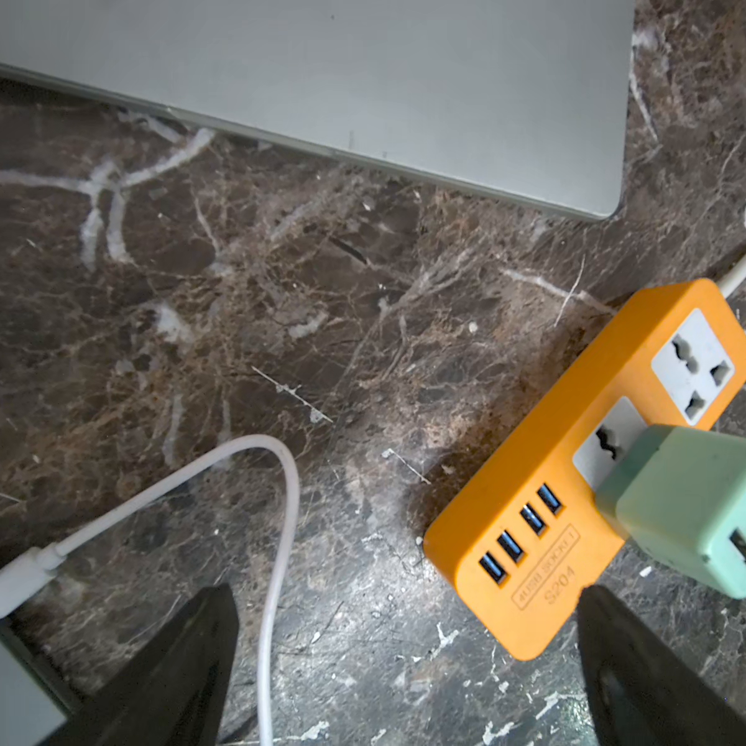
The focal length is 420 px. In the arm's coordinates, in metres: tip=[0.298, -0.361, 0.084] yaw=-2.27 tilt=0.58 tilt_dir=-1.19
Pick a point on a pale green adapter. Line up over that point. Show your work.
Pale green adapter: at (707, 495)
Spot straight below the gripper: (348, 517)
Offset right in the picture ≈ 0.096 m
Offset up in the picture ≈ 0.016 m
Picture right, in the arm's axes = (cos(yaw), sin(yaw)) = (cos(-2.27), sin(-2.27)) = (-0.644, -0.765)
Picture up, in the arm's axes = (-sin(yaw), cos(yaw)) = (0.765, -0.644)
Move = offset right × picture right + offset up × picture up = 0.096 × (-0.644, -0.765) + 0.016 × (0.765, -0.644) = (-0.050, -0.084) m
New position = tip + move = (0.298, -0.361) + (-0.050, -0.084) = (0.248, -0.445) m
Length of the move = √((-0.050)² + (-0.084)²) = 0.098 m
Lined up before moving (within 0.02 m)? 0.098 ≥ 0.02, so no
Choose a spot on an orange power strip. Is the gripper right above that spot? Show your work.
Orange power strip: at (521, 542)
Spot straight below the gripper: (348, 517)
Offset right in the picture ≈ 0.057 m
Offset up in the picture ≈ -0.006 m
Picture right, in the arm's axes = (cos(yaw), sin(yaw)) = (cos(-2.27), sin(-2.27)) = (-0.644, -0.765)
Picture up, in the arm's axes = (-sin(yaw), cos(yaw)) = (0.765, -0.644)
Move = offset right × picture right + offset up × picture up = 0.057 × (-0.644, -0.765) + (-0.006) × (0.765, -0.644) = (-0.041, -0.040) m
New position = tip + move = (0.298, -0.361) + (-0.041, -0.040) = (0.257, -0.401) m
Length of the move = √((-0.041)² + (-0.040)²) = 0.057 m
Lined up (within 0.02 m)? 0.057 ≥ 0.02, so no
